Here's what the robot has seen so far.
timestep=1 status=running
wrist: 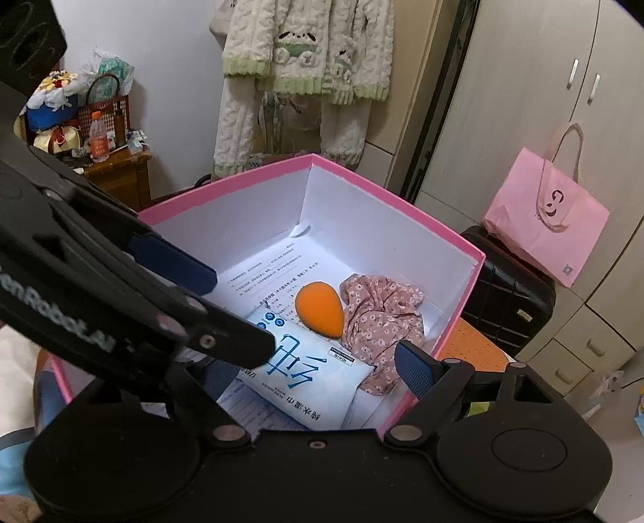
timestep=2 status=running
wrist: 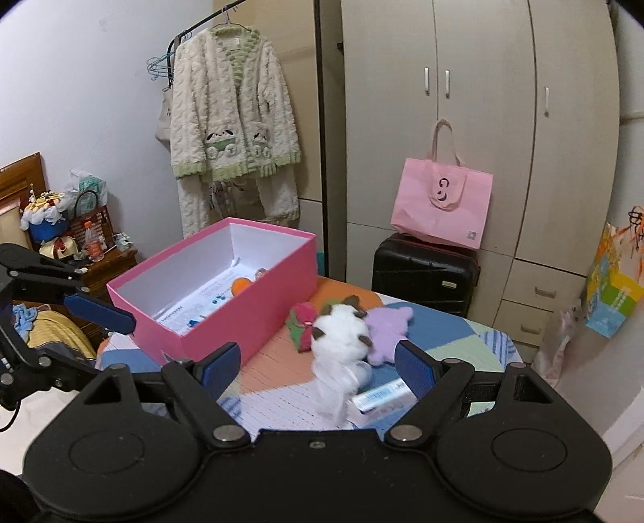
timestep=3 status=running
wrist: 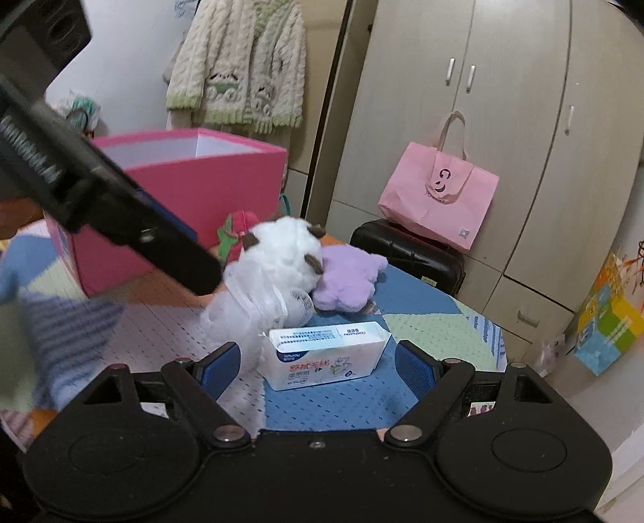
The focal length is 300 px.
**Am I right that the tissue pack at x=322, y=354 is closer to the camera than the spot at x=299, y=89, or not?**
yes

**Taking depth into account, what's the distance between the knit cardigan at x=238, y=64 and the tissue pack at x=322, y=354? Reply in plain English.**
The distance from the knit cardigan at x=238, y=64 to the tissue pack at x=322, y=354 is 1092 millimeters.

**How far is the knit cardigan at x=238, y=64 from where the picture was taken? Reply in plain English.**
The knit cardigan at x=238, y=64 lies at roughly 849 millimeters from the camera.

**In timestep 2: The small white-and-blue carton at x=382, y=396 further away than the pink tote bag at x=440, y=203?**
no

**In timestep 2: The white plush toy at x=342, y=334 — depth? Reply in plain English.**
The white plush toy at x=342, y=334 sits 363 millimeters from the camera.

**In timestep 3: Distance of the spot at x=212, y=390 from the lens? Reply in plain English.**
In camera coordinates, the spot at x=212, y=390 has a depth of 103 millimeters.

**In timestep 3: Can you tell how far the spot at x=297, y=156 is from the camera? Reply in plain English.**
The estimated depth of the spot at x=297, y=156 from the camera is 1302 millimeters.

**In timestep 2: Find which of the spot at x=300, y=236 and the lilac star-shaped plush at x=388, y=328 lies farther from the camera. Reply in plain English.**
From the camera's viewpoint, the farther of the spot at x=300, y=236 and the lilac star-shaped plush at x=388, y=328 is the spot at x=300, y=236.

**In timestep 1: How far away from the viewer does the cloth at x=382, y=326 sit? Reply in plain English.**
The picture puts the cloth at x=382, y=326 at a depth of 255 millimeters.

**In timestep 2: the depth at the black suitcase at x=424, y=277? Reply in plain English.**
The black suitcase at x=424, y=277 has a depth from the camera of 943 millimeters.

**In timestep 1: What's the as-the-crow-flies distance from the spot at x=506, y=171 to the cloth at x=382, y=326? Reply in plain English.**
The real-world distance between the spot at x=506, y=171 and the cloth at x=382, y=326 is approximately 782 millimeters.

